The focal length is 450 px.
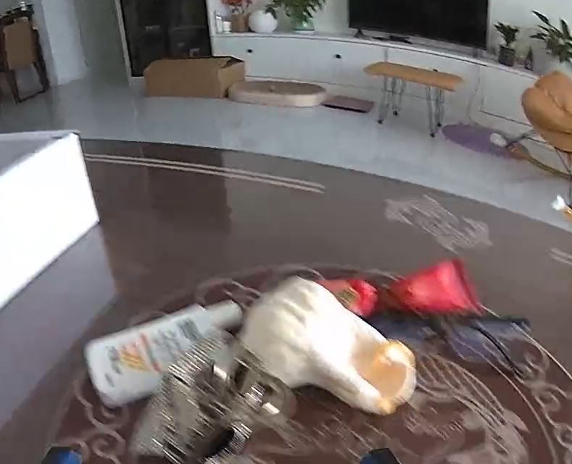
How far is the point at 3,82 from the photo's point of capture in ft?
12.542

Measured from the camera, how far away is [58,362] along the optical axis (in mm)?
275

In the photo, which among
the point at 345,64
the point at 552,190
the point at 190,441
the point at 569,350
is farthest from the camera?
the point at 345,64

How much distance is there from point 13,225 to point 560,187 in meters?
2.319

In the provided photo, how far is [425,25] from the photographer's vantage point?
9.228 feet

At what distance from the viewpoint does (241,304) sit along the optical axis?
13.01 inches

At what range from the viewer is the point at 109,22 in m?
3.961

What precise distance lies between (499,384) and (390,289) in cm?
10.4

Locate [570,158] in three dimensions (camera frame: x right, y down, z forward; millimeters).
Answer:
(1232, -393, 1644)

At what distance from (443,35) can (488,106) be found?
1.897 feet

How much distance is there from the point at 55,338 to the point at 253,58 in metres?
3.324

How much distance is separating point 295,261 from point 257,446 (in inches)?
7.19

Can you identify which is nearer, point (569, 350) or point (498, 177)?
point (569, 350)

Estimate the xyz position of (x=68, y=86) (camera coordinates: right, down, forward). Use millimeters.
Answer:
(-2143, -1634, 4100)

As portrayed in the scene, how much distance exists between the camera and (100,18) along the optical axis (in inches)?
156.39

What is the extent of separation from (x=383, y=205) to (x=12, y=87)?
453.6 centimetres

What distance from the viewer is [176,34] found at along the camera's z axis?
347.8cm

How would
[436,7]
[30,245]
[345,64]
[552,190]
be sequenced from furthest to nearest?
[345,64], [436,7], [552,190], [30,245]

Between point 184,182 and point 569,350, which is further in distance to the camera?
point 184,182

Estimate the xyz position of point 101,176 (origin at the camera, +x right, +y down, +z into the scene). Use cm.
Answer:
(-23.8, -8.2, 55.5)

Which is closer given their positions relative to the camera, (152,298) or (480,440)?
(480,440)

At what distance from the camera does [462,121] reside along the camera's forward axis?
2671 millimetres

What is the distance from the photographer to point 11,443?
214 millimetres
